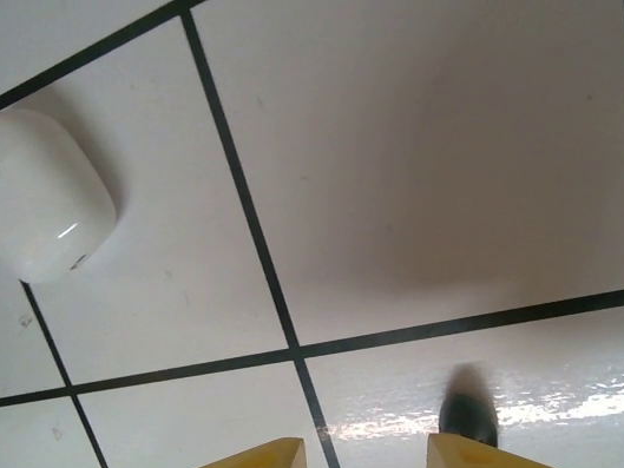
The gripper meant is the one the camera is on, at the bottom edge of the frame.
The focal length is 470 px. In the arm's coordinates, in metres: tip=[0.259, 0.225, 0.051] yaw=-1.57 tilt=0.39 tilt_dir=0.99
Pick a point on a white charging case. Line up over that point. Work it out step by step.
White charging case: at (45, 203)
Going straight down, the gripper lands at: (412, 375)
Error right in the picture: about -0.103 m
Error up in the picture: about 0.049 m
Picture right, in the arm's axes = (cos(yaw), sin(yaw)) = (cos(-1.57), sin(-1.57)) = (0.001, -1.000)
Picture up, in the arm's axes = (-sin(yaw), cos(yaw)) = (1.000, 0.001)
Move = error right * picture right + error up * picture up = -0.103 * (0.001, -1.000) + 0.049 * (1.000, 0.001) = (0.049, 0.103) m
Goal = tip + move = (0.259, 0.225) + (0.049, 0.103) = (0.308, 0.328) m
Distance to move = sqrt(0.049^2 + 0.103^2) = 0.114 m
Lined up before moving (within 0.02 m)? 0.114 >= 0.02, so no
